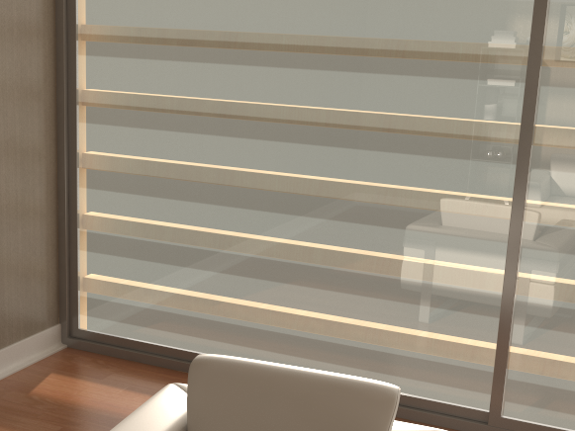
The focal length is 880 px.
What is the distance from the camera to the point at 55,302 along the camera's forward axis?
4.44 metres

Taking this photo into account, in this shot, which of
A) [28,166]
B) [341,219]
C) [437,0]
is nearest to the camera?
[437,0]

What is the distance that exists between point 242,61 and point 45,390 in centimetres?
172

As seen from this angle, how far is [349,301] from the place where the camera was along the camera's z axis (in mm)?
3864

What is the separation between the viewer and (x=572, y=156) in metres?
3.38

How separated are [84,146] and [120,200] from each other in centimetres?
32

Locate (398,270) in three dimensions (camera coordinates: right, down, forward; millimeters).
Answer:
(474, 235, 3752)

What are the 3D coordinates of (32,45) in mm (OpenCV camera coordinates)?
(-1173, -779, 4051)

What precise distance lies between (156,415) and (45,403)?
5.23 ft

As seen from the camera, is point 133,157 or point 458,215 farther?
point 133,157

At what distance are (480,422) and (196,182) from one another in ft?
5.43

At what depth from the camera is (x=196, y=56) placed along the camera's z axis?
3955 mm

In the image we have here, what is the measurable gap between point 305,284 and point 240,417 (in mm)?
1643

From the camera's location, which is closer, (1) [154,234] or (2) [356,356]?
(2) [356,356]

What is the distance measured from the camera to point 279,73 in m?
3.82

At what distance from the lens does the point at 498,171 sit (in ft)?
11.6

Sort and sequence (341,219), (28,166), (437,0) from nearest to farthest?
(437,0) < (341,219) < (28,166)

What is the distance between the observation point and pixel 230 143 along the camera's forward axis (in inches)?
156

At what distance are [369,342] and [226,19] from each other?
1554 millimetres

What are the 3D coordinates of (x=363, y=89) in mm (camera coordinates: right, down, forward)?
(317, -525, 3681)

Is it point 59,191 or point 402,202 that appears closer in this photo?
point 402,202

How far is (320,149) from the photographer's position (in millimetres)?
3801

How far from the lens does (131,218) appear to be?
13.9 feet
